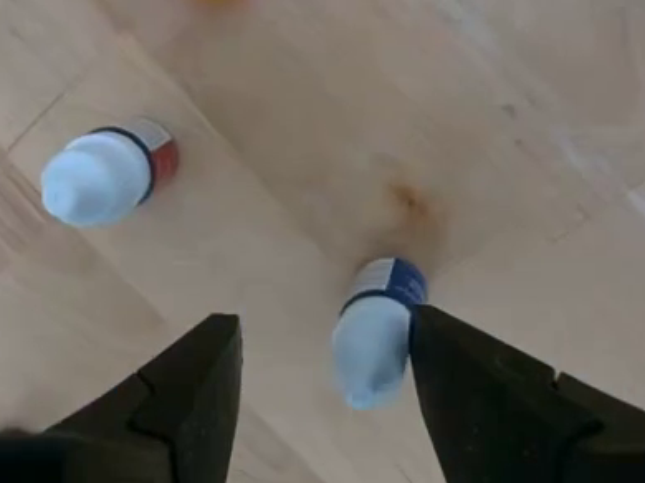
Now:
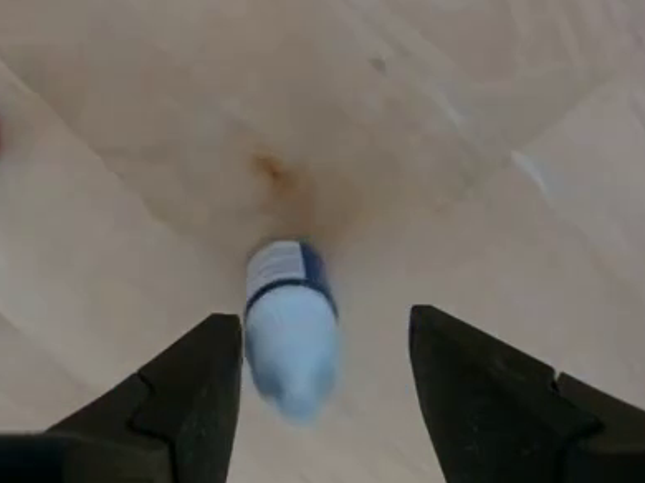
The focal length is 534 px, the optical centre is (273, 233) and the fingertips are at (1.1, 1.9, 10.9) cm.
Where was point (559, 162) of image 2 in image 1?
out of view
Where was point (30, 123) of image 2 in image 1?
[205, 151]
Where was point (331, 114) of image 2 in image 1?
[463, 152]
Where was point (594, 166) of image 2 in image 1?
out of view
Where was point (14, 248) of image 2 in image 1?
[179, 256]
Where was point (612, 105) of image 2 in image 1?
out of view
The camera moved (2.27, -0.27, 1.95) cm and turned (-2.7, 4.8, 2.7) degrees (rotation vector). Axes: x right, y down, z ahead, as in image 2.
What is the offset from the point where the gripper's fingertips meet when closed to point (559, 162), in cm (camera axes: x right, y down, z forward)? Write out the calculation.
Same point in image 1: out of view, so can't triangulate
Estimated depth: about 12.2 cm
Right of the camera = (x - centre x) * depth / focal length = (559 - 273) * 12.2 / 534 = 6.5 cm
Down from the camera = (y - centre y) * depth / focal length = (162 - 233) * 12.2 / 534 = -1.6 cm
Offset = (right, down, depth) - fingertips = (6.5, -1.6, 12.2) - (1.1, 1.9, 10.9) = (5.4, -3.5, 1.3) cm
Is that point where the fingertips would close? no
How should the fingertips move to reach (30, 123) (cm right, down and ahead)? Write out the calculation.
Same point in image 1: (205, 151)
Lens distortion: small
Without the rotation = (205, 151) rotated by (2.7, -4.8, -2.7) degrees = (154, 128)
Shift in x = 154 - 30 = 124 px
Pixels from centre = 154 - 273 = -119 px
Depth = (focal length * move right - pixels from centre * move ahead) / shift = (534 * 2.27 - (-119) * 1.95) / 124 = (1212.18 - (-232.05)) / 124 = 1444.23 / 124 = 11.6 cm
Right of the camera = (x - centre x) * depth / focal length = (30 - 273) * 11.6 / 534 = -5.3 cm
Down from the camera = (y - centre y) * depth / focal length = (123 - 233) * 11.6 / 534 = -2.4 cm
Offset = (right, down, depth) - fingertips = (-5.3, -2.4, 11.6) - (1.1, 1.9, 10.9) = (-6.4, -4.3, 0.7) cm
Is that point where the fingertips would close? no
